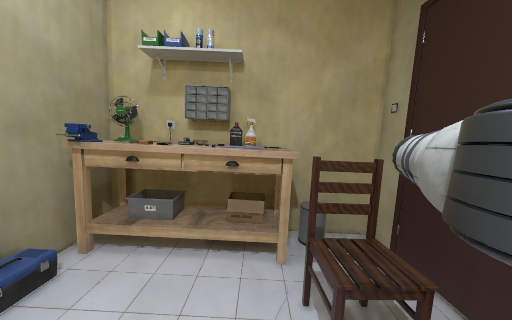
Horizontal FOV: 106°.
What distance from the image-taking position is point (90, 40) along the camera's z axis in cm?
171.5

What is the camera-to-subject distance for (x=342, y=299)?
73.7 cm

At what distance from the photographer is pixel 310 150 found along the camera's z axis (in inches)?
78.04

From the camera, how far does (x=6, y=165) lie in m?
1.182

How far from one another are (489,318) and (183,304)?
1616 mm

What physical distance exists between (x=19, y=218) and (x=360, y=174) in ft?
8.952

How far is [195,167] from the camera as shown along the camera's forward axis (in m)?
1.442

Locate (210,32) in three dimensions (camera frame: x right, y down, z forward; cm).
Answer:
(-40.3, -113.0, 171.9)

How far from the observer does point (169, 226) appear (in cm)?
151.9

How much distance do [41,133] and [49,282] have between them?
99.1 cm

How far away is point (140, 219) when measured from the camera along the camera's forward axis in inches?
63.69

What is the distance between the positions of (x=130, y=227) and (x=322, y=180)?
177.1cm

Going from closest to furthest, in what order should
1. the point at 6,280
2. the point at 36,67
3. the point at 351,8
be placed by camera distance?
the point at 6,280
the point at 36,67
the point at 351,8

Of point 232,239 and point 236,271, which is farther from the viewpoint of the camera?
point 232,239

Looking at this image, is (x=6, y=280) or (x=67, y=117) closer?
(x=6, y=280)

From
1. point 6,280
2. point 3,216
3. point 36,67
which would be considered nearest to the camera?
point 6,280

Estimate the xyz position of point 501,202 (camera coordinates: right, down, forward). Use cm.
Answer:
(12.9, 2.2, 10.2)

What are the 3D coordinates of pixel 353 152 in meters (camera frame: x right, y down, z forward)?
(0.995, -0.077, 1.978)

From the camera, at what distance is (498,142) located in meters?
0.106

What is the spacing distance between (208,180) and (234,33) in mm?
1472

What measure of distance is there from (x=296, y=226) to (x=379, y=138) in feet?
4.068

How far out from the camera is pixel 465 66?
1.171m
